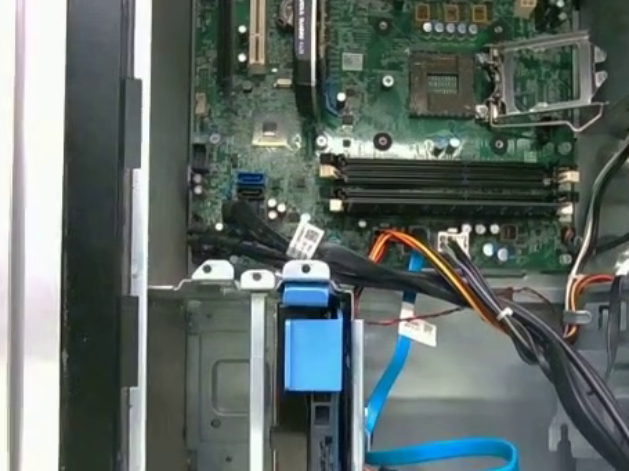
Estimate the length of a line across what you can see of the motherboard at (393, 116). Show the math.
Actual size: about 23.5 cm
Edges: (192, 112), (568, 120)
Apparent size = sqrt((568 - 192)^2 + (120 - 112)^2) = 376 px
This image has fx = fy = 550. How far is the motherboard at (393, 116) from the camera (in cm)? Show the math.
Distance = focal length * actual size / apparent size = 550 * 23.5 / 376 = 34.4 cm
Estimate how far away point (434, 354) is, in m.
0.364
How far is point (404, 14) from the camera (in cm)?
34.9
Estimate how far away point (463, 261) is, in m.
0.304
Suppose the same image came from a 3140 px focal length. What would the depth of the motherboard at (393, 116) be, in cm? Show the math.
Distance = focal length * actual size / apparent size = 3140 * 23.5 / 376 = 196.2 cm
